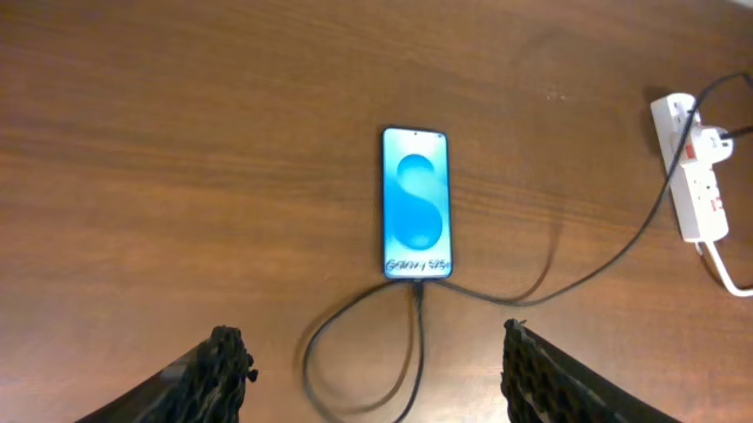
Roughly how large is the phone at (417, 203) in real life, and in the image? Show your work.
Real span ~ 15.7 cm
Endpoints: (416, 129), (418, 277)
Span in pixels = sqrt((418 - 416)**2 + (277 - 129)**2) = 148 px
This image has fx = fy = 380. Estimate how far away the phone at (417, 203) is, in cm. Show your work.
Depth = focal length * real span / span in pixels = 380 * 15.7 / 148 = 40.3 cm
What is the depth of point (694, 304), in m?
0.516
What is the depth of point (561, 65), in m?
0.504
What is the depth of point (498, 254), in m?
0.433
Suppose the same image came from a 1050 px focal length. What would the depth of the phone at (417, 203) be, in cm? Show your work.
Depth = focal length * real span / span in pixels = 1050 * 15.7 / 148 = 111.4 cm
